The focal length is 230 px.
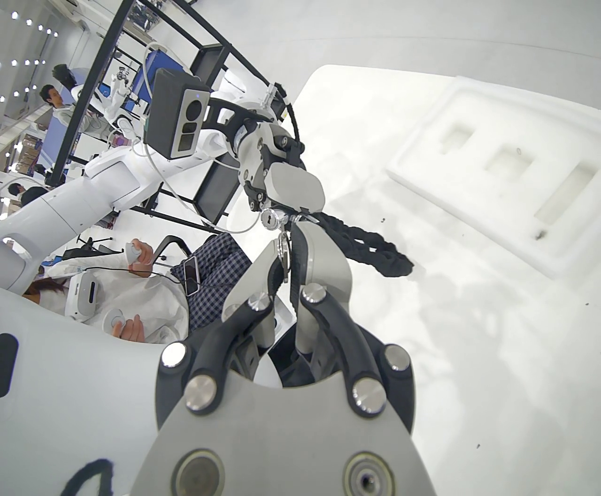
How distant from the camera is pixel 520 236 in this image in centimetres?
28.6

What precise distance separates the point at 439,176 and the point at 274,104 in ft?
0.97

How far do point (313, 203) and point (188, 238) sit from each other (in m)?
2.20

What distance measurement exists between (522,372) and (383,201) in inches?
13.49

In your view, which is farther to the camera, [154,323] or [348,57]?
[348,57]

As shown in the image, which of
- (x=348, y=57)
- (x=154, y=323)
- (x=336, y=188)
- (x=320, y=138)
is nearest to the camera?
(x=336, y=188)

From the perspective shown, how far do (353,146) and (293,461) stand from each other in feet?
1.88

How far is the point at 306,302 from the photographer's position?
0.275 feet

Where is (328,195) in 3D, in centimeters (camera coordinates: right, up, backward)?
(8.6, 10.8, -54.4)

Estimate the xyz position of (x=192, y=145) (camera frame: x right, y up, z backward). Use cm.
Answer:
(-9.9, 9.3, -21.9)

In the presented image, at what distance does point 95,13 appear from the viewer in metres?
3.54

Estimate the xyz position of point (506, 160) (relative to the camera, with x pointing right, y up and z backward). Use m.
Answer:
(0.328, 0.120, -0.316)

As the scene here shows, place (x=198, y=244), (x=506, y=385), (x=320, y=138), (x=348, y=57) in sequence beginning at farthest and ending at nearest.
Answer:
(x=198, y=244), (x=348, y=57), (x=320, y=138), (x=506, y=385)

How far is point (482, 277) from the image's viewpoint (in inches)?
12.94

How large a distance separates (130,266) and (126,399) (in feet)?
2.39

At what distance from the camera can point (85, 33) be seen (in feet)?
11.99

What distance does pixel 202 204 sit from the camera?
132.8 cm

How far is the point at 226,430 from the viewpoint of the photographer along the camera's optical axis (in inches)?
2.05

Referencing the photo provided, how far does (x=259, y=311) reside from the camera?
0.08 metres

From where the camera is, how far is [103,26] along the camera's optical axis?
11.999 feet

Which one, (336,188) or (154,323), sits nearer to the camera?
(336,188)

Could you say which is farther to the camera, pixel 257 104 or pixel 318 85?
pixel 318 85

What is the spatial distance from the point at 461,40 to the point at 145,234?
335.4 centimetres
